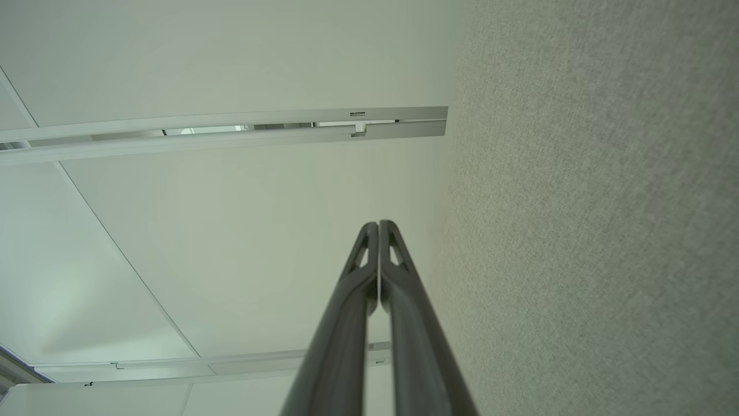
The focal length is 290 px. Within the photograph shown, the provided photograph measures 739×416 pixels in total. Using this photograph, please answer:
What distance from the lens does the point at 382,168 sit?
2.547ft

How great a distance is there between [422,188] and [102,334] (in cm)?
136.5

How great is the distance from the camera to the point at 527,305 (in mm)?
213

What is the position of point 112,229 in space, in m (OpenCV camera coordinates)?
(-0.750, 0.069, 0.814)

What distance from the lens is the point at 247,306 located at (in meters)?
1.05

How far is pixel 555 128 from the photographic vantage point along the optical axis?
0.567 feet

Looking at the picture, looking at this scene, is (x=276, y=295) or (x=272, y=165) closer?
(x=272, y=165)

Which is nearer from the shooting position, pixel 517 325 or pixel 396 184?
pixel 517 325

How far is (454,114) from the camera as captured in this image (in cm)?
36.1

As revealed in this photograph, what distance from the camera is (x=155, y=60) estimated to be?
0.60 metres

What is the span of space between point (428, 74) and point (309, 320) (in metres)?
0.97

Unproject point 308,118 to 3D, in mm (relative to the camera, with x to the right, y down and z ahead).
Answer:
(-146, -212, 695)

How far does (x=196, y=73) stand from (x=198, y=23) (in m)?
0.10

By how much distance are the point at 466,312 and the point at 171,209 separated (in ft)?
2.70

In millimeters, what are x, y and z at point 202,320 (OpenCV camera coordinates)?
(-629, 436, 1069)

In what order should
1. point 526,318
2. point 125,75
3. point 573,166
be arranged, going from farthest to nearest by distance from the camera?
point 125,75 > point 526,318 > point 573,166

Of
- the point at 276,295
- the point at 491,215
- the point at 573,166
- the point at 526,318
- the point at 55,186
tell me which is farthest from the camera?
the point at 276,295

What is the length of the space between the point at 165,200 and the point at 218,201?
0.468 feet

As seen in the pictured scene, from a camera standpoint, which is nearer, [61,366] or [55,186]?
[55,186]

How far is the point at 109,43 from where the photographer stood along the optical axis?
0.58 metres

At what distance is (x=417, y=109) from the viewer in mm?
696

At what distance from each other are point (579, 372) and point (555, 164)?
0.13 meters

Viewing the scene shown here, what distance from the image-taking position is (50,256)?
33.58 inches
